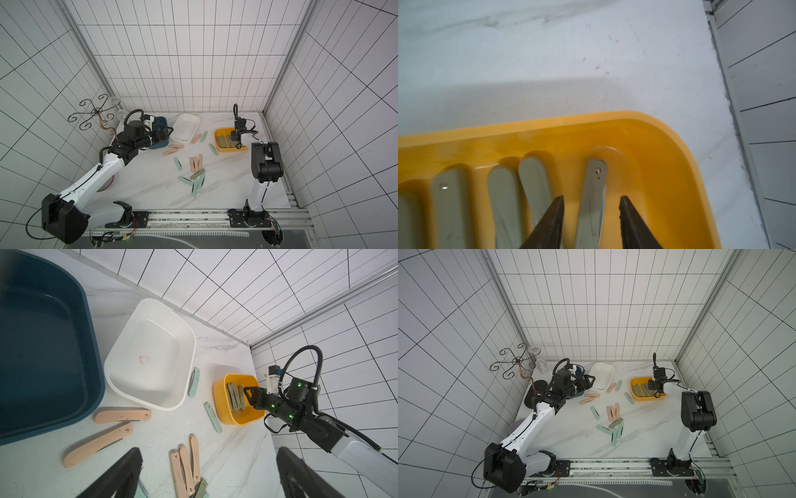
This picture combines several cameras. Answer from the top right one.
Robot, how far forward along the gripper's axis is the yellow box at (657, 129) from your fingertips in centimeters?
2.2 centimetres.

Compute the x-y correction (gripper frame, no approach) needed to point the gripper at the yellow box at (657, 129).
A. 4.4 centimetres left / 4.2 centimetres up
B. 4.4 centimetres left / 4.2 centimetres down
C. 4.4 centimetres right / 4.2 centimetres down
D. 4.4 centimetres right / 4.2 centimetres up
D.

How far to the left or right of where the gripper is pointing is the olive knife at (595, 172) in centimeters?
0.2 centimetres right.

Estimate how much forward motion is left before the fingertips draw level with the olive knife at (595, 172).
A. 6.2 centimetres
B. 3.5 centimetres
B.

